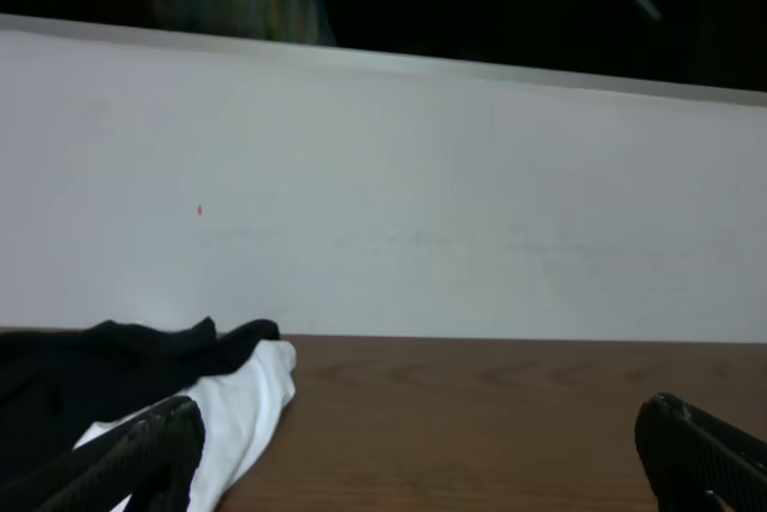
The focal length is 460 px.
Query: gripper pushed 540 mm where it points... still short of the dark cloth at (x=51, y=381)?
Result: nope
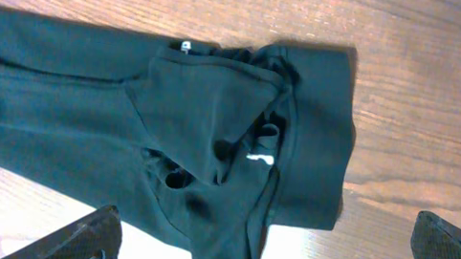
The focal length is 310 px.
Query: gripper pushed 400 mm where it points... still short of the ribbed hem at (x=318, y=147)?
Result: nope
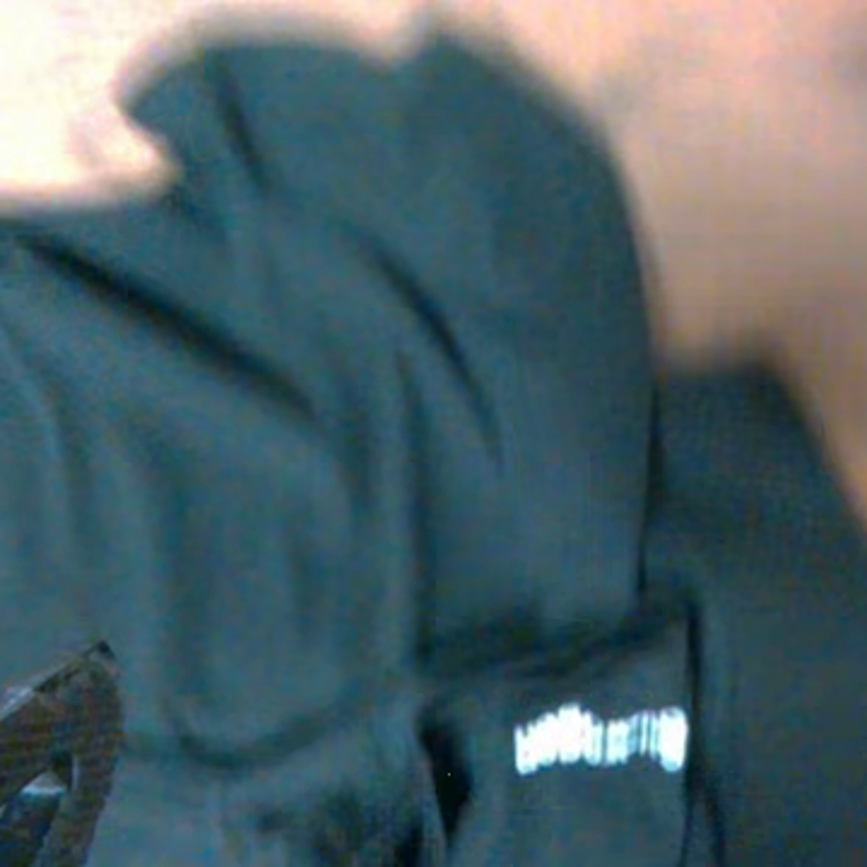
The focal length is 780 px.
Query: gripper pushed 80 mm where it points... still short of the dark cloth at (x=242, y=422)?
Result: yep
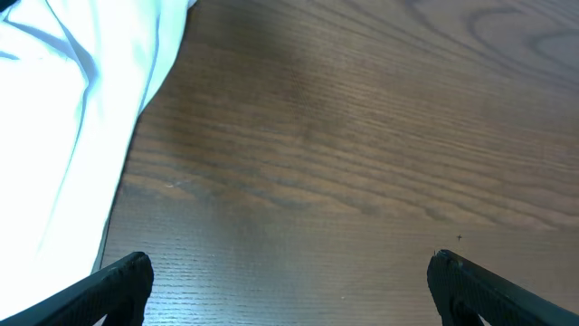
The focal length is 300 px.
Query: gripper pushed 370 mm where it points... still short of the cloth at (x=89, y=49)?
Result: nope
